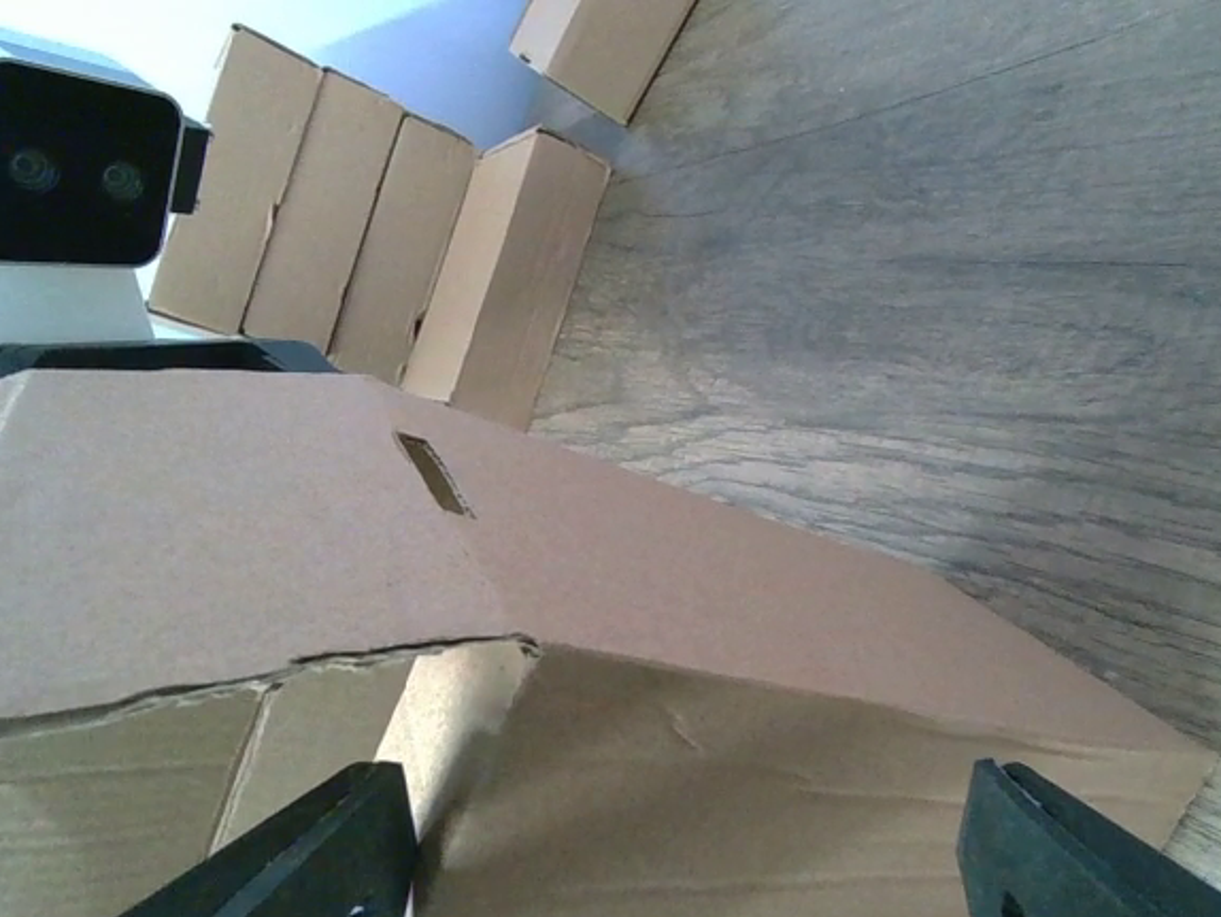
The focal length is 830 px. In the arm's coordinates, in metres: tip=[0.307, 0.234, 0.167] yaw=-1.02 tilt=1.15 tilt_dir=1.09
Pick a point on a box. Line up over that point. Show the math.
Box: pixel (700, 745)
Going straight down, the gripper lands at: (688, 810)
Gap right in the picture ~ -0.001 m
Gap up in the picture ~ 0.008 m
Picture right, in the arm's axes = (cos(yaw), sin(yaw)) = (cos(-1.02), sin(-1.02)) = (0.523, -0.852)
Picture up, in the arm's axes = (-sin(yaw), cos(yaw)) = (0.852, 0.523)
Move = gap right * picture right + gap up * picture up = -0.001 * (0.523, -0.852) + 0.008 * (0.852, 0.523) = (0.006, 0.005) m
Goal = tip + move = (0.307, 0.234) + (0.006, 0.005) = (0.313, 0.239) m
Length of the move = sqrt(0.006**2 + 0.005**2) = 0.008 m
Lined up already (within 0.02 m)? 0.008 < 0.02, so yes
